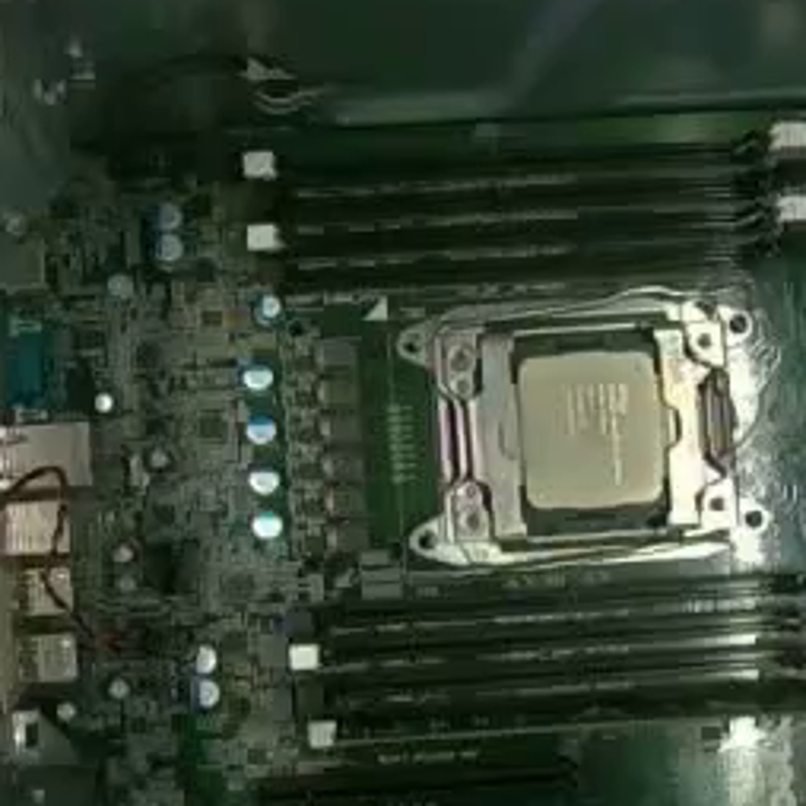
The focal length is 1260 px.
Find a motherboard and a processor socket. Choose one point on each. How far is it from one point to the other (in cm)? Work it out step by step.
Motherboard: at (531, 525), depth: about 35.4 cm
Processor socket: at (585, 420), depth: about 35.3 cm
Offset across the image: about 3.3 cm
Depth offset = 35.4 - 35.3 = 0.1 cm
Total distance = sqrt(offset across the image^2 + depth offset^2) = sqrt(3.3^2 + 0.1^2) = 3.3 cm
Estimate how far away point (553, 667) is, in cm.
35.6
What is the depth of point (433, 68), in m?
0.327
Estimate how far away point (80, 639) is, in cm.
35.0
